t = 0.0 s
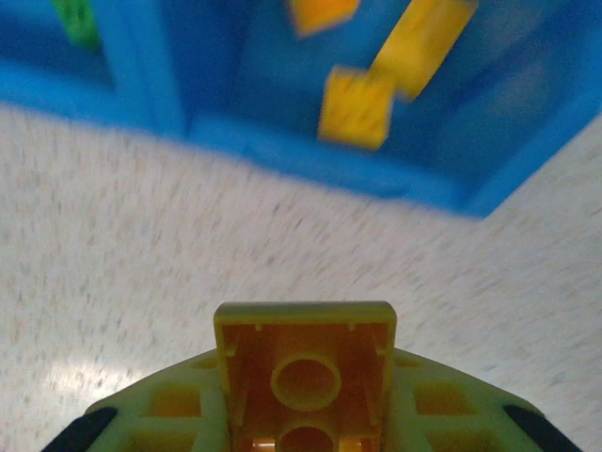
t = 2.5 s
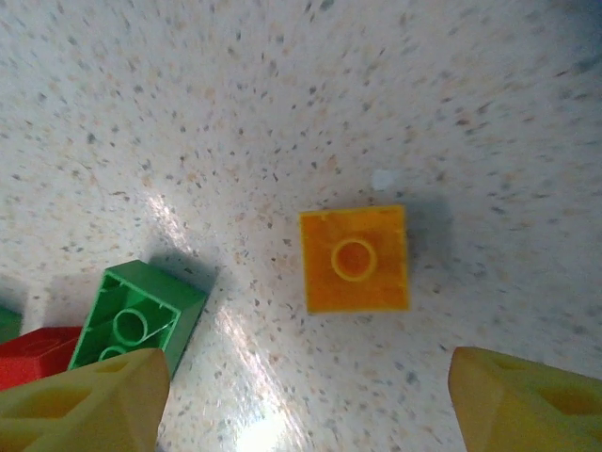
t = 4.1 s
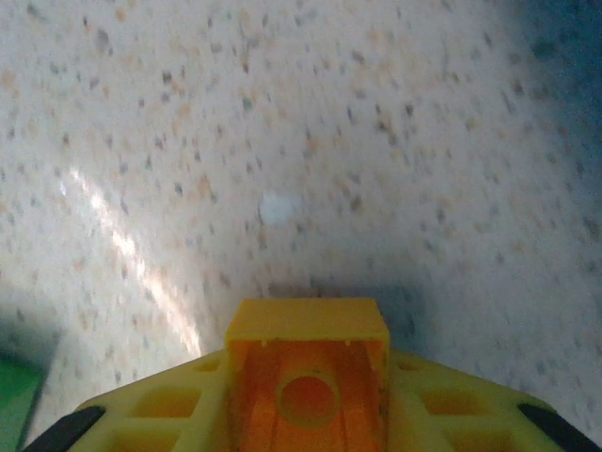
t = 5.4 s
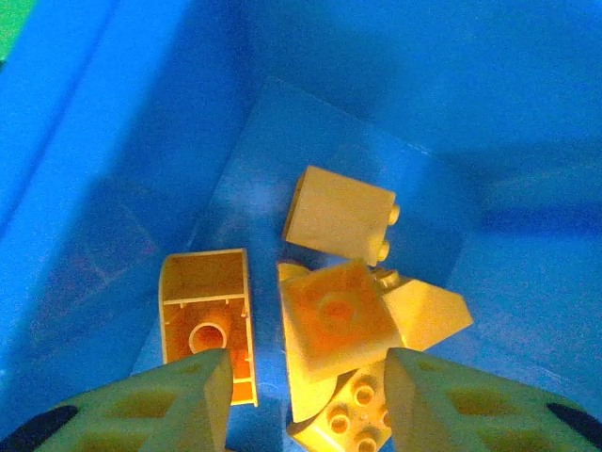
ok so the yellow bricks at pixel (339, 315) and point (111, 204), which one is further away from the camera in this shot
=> The yellow bricks at pixel (339, 315).
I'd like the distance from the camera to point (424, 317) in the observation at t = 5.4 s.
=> 153 mm.
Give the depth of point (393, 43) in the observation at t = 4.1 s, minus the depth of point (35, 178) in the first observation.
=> -137 mm.
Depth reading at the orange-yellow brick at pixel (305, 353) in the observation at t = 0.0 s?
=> 69 mm.
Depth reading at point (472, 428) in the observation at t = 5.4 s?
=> 56 mm.
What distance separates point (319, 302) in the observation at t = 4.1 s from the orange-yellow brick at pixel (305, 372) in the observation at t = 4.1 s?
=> 18 mm.
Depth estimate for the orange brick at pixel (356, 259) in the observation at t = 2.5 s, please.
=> 114 mm.
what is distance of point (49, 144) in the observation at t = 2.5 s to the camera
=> 151 mm.
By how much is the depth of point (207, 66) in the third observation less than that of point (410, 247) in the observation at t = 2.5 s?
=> 45 mm.
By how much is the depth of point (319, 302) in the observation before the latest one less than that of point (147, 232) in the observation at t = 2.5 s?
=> 60 mm.
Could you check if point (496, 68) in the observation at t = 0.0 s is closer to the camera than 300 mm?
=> Yes.
